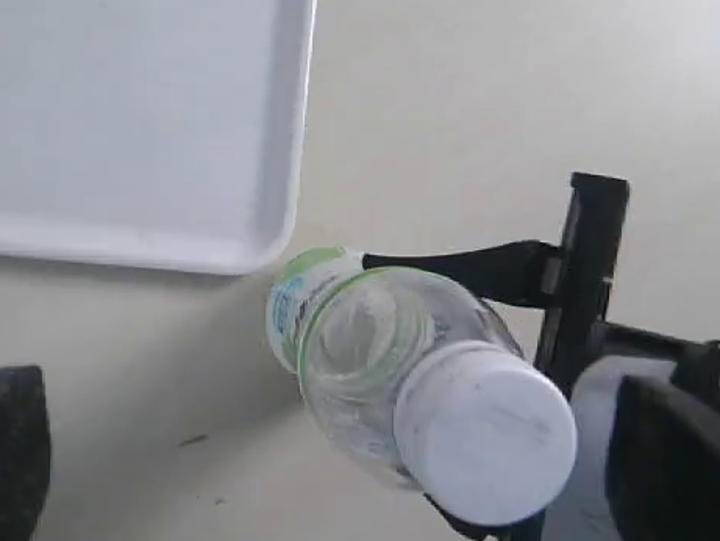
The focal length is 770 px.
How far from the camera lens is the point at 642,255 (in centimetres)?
46.9

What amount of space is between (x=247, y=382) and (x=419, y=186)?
14.2cm

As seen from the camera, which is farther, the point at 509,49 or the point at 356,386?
the point at 509,49

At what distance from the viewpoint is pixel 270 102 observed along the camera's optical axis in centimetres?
40.5

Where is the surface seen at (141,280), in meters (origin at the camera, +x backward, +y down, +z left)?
(-0.385, 0.005, 0.110)

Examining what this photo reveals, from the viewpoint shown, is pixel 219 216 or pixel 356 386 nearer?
pixel 356 386

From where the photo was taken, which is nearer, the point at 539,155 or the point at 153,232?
the point at 153,232

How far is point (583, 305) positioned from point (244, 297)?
197mm

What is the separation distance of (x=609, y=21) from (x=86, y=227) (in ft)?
1.079

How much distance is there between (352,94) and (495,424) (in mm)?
279

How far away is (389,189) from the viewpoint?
0.425m

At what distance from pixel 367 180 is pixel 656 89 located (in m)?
0.196

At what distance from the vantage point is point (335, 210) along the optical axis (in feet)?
1.363

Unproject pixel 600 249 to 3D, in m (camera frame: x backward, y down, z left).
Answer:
(-0.253, -0.007, -0.078)

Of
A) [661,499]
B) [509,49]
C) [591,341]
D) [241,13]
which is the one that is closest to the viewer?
[661,499]

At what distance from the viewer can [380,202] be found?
42.3 cm

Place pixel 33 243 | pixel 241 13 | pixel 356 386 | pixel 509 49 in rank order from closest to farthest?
pixel 356 386, pixel 33 243, pixel 241 13, pixel 509 49

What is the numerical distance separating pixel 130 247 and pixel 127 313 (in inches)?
1.29

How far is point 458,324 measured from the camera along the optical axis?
20.2cm

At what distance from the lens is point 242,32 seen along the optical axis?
15.84 inches

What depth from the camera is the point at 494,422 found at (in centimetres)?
17.7

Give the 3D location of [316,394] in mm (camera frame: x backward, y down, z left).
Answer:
(-220, 35, 12)

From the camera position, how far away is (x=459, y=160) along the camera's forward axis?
1.436 ft
